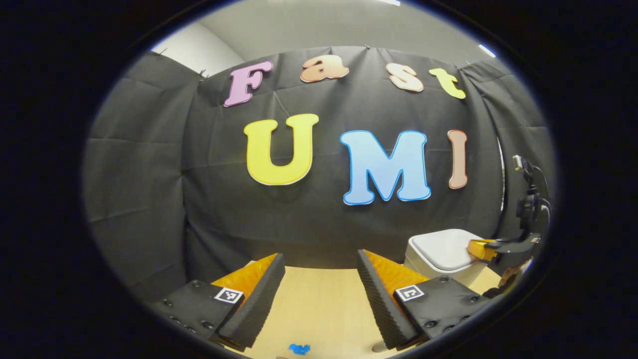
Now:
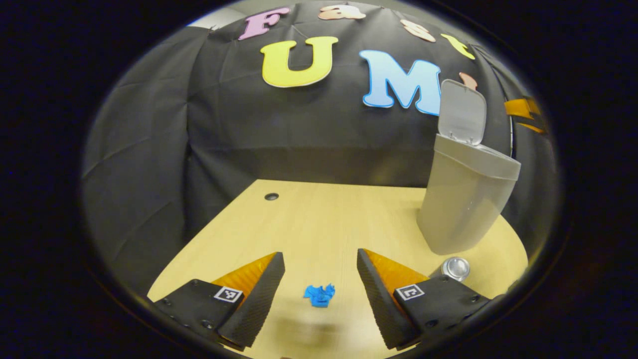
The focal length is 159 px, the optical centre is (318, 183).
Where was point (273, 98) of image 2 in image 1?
[261, 190]
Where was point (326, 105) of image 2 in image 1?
[308, 205]
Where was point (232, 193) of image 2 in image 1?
[229, 267]
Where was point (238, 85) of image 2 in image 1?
[227, 173]
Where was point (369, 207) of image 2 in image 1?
[348, 296]
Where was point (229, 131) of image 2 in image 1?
[223, 217]
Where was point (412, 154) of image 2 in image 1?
[395, 241]
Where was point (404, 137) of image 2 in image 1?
[386, 227]
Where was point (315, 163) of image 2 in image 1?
[302, 254]
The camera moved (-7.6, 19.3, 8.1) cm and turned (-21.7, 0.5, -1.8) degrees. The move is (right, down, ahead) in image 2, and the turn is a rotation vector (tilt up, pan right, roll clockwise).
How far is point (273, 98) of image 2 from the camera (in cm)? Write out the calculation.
Same point in image 1: (261, 190)
Lens distortion: too large to triangulate
Depth by eye ≈ 55.1 cm
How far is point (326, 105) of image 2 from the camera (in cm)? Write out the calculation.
Same point in image 1: (308, 205)
Lens distortion: too large to triangulate
Depth by eye ≈ 54.6 cm
